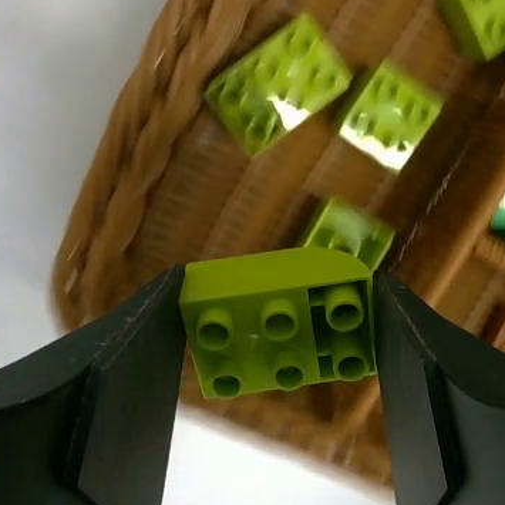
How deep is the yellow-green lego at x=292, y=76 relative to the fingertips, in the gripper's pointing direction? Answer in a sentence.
Moving straight along its axis, the tool tip reaches the level of the yellow-green lego at x=292, y=76 after 3.9 in.
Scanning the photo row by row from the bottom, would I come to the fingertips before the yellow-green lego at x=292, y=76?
Yes.
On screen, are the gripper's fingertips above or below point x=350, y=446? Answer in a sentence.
In the image, the gripper's fingertips are above point x=350, y=446.
